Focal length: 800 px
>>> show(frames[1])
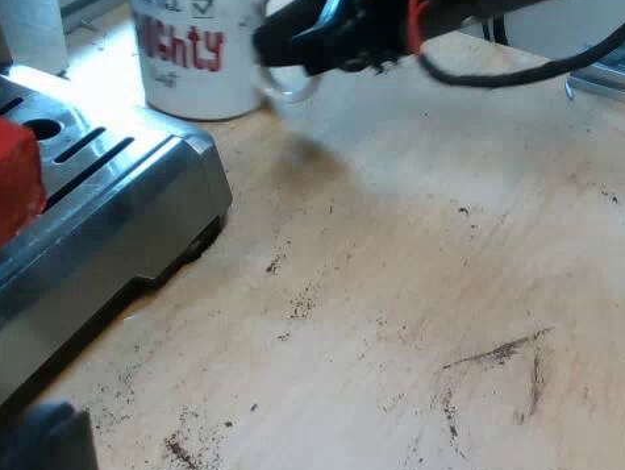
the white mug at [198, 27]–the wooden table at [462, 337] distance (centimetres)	23.0
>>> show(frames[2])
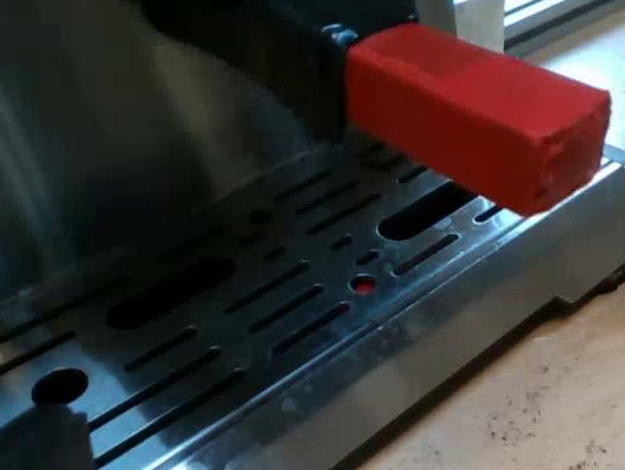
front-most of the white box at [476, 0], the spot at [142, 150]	spot at [142, 150]
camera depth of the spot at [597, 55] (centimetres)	58.3
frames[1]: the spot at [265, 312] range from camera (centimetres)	37.7
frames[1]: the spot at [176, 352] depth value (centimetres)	35.4
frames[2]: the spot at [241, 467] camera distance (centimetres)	25.1
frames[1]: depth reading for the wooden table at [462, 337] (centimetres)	37.2
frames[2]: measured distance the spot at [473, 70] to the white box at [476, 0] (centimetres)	36.5
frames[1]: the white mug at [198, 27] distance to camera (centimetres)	46.0
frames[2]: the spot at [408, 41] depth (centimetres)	15.0
